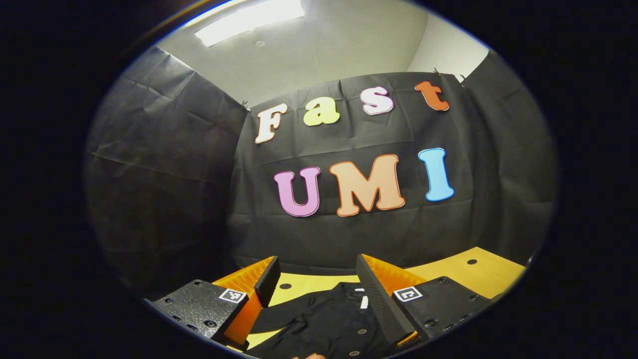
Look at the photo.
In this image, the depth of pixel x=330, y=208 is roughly 774 mm.
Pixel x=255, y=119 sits 1106 mm from the camera.
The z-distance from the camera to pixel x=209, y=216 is 753 mm.
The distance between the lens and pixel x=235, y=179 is 1017 mm.
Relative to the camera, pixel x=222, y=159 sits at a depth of 898 mm.
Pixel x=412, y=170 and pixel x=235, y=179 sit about 1101 mm from each other.
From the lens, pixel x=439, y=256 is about 534 mm away.
